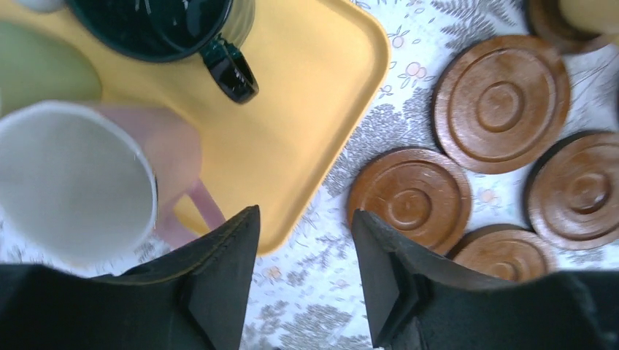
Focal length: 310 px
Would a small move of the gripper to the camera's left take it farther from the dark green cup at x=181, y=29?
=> no
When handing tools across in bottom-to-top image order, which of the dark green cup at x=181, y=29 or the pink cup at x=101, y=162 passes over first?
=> the pink cup
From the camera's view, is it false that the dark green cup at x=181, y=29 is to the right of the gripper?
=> yes
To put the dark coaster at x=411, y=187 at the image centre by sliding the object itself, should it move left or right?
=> left
